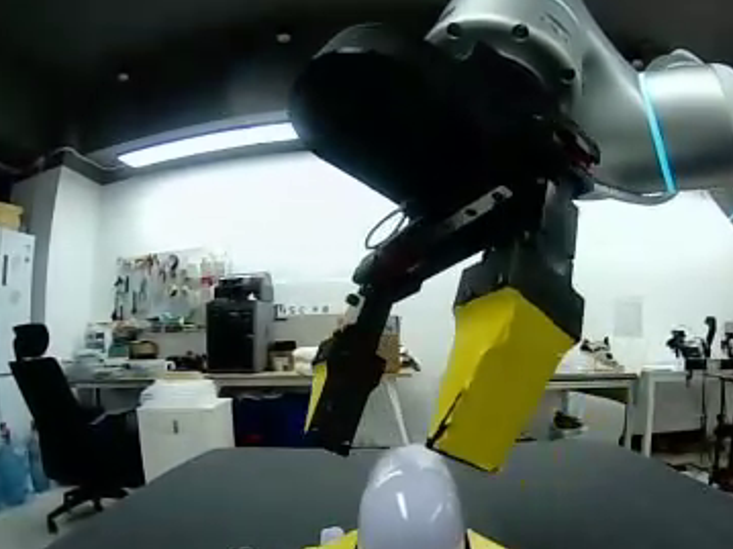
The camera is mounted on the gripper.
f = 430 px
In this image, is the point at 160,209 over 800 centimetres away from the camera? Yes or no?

no

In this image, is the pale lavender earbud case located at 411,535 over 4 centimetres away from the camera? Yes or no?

yes

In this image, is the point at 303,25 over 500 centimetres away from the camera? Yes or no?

no

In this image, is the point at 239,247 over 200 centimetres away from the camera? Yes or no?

yes

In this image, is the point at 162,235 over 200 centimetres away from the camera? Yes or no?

yes

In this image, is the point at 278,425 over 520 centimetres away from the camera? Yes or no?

no

